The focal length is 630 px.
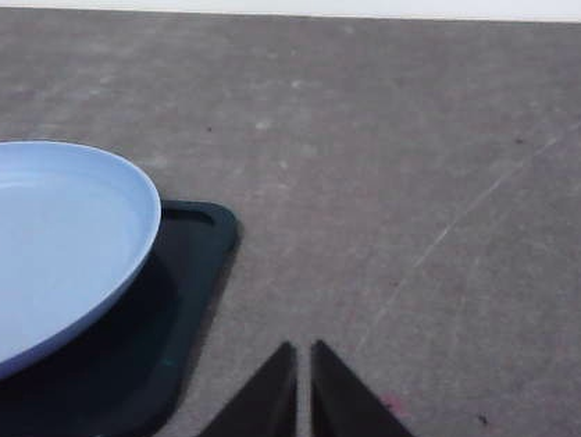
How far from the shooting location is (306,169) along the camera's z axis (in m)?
0.419

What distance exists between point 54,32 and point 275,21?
230mm

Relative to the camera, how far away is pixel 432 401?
0.850 ft

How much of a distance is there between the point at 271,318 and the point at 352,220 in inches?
3.66

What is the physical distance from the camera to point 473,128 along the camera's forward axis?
464 mm

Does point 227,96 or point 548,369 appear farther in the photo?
point 227,96

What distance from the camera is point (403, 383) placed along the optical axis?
267 mm

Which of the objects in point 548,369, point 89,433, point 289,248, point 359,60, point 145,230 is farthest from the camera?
point 359,60

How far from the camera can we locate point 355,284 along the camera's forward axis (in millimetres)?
321

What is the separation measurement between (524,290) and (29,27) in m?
0.578

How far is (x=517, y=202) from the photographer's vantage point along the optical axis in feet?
1.253

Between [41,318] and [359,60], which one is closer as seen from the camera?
[41,318]

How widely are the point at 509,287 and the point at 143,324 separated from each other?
0.181 meters

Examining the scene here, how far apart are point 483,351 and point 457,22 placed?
1.591 ft

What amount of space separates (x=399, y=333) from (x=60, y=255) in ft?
0.582

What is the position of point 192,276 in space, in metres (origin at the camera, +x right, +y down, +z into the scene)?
(-0.050, 0.029, 0.322)

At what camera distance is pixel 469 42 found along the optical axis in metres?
0.622

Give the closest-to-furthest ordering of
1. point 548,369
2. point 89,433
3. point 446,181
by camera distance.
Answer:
point 89,433
point 548,369
point 446,181

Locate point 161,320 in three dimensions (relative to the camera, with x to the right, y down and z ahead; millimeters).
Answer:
(-60, 48, 296)

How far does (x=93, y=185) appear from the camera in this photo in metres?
0.364

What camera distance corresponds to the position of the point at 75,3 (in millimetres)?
724

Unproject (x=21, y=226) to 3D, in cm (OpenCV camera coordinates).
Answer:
(-14.8, 0.4, 35.1)

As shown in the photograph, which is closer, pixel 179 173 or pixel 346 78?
pixel 179 173
